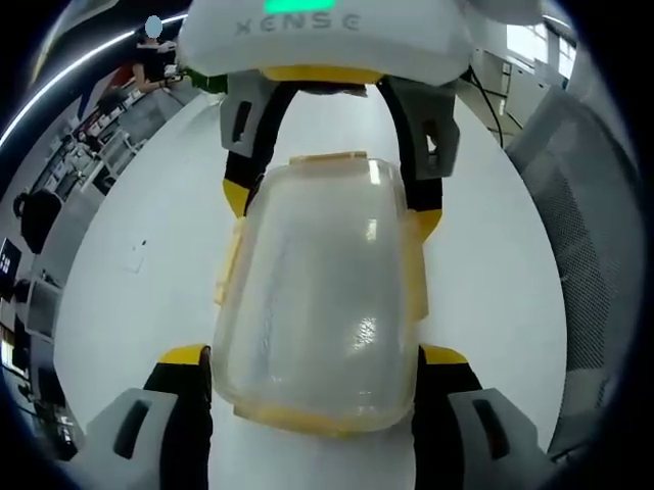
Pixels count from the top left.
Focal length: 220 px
[request] camera to the spot at (293,259) distance pls
(in inches)
[reply] 6.8
[request] Judge whether the food container lies more than 9 inches away from the camera. Return a boolean. Answer "absent" if you can't see it.
[reply] False
[request] What distance separates the spot at (398,160) from the camera? (in inches)
[reply] 9.7
